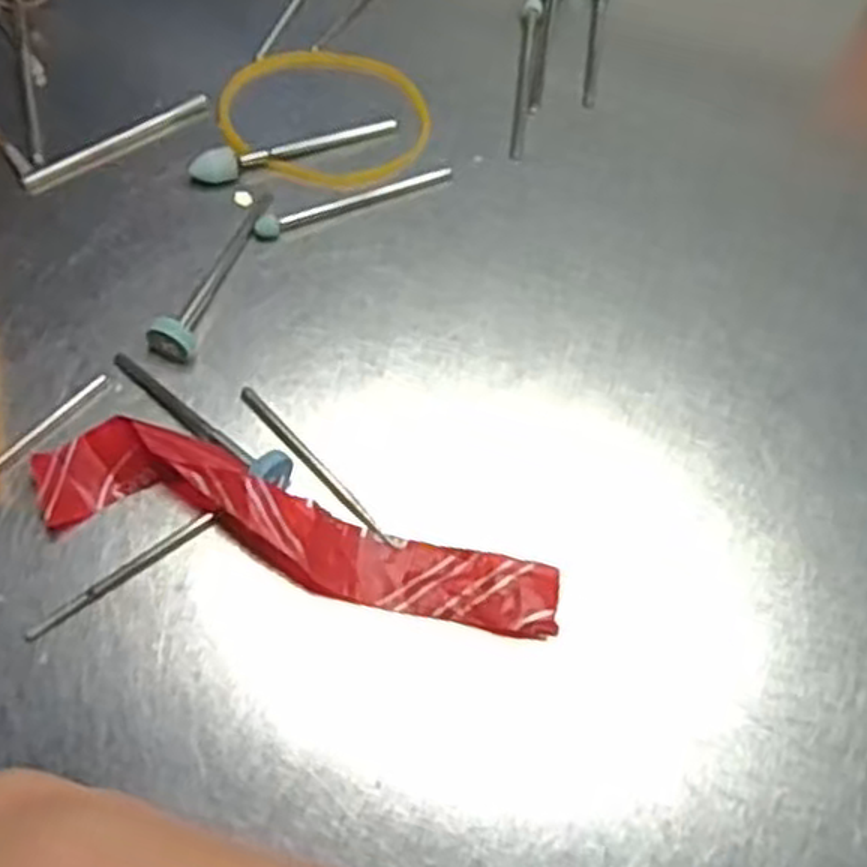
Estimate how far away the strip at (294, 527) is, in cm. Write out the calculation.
Edges: (30, 461), (558, 586)
True size ≈ 9.8 cm
Size in pixels = √((558 - 30)² + (586 - 461)²) = 543 px
Focal length ≈ 1020 px
Depth = focal length · true size / size in pixels = 1020 · 9.8 / 543 = 18.4 cm
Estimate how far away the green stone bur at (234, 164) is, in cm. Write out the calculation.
Edges: (187, 174), (398, 121)
True size ≈ 4.7 cm
Size in pixels = √((398 - 187)² + (174 - 121)²) = 218 px
Depth = focal length · true size / size in pixels = 1020 · 4.7 / 218 = 22.0 cm
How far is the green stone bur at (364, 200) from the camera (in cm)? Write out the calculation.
Edges: (253, 234), (449, 167)
True size ≈ 4.4 cm
Size in pixels = √((449 - 253)² + (234 - 167)²) = 207 px
Depth = focal length · true size / size in pixels = 1020 · 4.4 / 207 = 21.7 cm
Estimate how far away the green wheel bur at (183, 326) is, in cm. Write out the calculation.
Edges: (258, 195), (171, 362)
True size ≈ 3.8 cm
Size in pixels = √((258 - 171)² + (362 - 195)²) = 188 px
Depth = focal length · true size / size in pixels = 1020 · 3.8 / 188 = 20.6 cm
